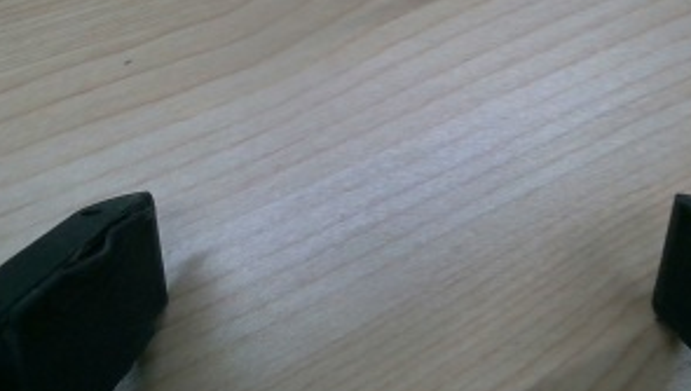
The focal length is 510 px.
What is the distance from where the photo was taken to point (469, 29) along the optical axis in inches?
4.92

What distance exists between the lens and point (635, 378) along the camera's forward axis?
90 millimetres

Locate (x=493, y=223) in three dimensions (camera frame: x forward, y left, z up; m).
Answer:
(0.103, -0.030, -0.006)

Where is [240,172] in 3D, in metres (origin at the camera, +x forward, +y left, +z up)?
(0.110, 0.023, 0.005)

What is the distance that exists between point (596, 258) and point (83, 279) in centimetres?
9.0

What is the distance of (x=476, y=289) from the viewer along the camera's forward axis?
0.321 feet

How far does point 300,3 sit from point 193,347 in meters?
0.09

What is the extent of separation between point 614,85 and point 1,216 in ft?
0.45

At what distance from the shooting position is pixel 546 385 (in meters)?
0.09

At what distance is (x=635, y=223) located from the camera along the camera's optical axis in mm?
103

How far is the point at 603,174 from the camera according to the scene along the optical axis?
0.11m

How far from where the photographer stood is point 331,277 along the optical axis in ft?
0.33

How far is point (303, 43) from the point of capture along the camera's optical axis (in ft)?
0.41

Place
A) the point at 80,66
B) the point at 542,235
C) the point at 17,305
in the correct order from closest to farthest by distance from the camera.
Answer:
the point at 17,305 → the point at 542,235 → the point at 80,66

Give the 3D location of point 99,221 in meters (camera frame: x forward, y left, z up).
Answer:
(0.075, 0.036, -0.004)

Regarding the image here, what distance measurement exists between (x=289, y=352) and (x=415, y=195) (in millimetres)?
40

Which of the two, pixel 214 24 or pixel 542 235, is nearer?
pixel 542 235

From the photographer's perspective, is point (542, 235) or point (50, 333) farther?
point (542, 235)

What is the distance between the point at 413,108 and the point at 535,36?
0.125 feet

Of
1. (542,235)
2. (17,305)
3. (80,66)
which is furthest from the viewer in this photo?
(80,66)

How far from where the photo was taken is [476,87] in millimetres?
117

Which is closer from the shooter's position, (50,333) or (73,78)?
(50,333)

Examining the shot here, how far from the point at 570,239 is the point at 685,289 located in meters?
0.03
